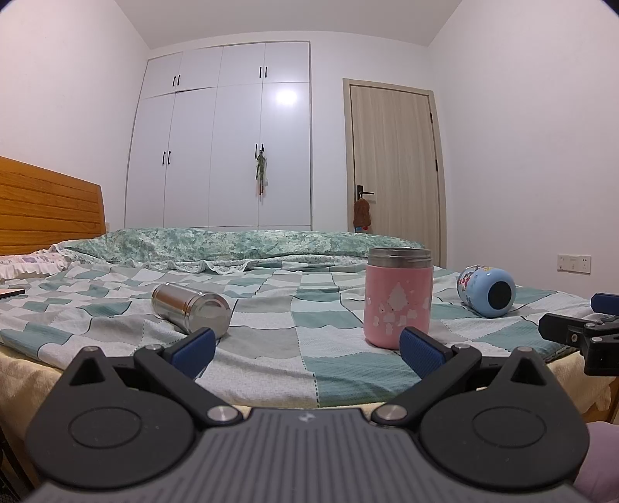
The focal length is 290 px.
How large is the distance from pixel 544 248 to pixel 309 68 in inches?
94.36

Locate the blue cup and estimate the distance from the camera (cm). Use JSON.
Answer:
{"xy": [486, 290], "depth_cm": 38.7}

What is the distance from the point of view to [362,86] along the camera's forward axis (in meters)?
2.30

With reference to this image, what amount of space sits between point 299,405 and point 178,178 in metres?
2.48

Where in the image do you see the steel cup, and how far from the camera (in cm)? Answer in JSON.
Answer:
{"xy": [192, 312], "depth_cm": 32.3}

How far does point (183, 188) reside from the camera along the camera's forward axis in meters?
2.27

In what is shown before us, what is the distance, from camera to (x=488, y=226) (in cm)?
183.8

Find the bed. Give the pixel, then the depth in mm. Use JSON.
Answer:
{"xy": [271, 348], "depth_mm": 308}

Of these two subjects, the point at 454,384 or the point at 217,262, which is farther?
the point at 217,262

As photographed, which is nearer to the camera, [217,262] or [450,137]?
[217,262]

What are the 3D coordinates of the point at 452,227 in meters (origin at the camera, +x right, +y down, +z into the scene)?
(1.282, -0.280, 2.335)

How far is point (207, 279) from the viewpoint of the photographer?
0.89m

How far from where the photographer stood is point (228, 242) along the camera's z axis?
1.23m

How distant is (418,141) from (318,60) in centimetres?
121.5

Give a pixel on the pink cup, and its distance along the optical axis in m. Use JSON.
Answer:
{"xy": [397, 302], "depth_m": 0.295}

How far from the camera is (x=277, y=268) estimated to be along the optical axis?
1091mm

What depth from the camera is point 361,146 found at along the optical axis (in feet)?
7.65

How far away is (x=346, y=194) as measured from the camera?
234.8cm

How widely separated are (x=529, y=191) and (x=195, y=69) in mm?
2951

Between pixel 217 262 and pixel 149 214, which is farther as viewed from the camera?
pixel 149 214

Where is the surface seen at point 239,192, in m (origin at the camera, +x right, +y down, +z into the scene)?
(-0.565, -0.542, 2.294)
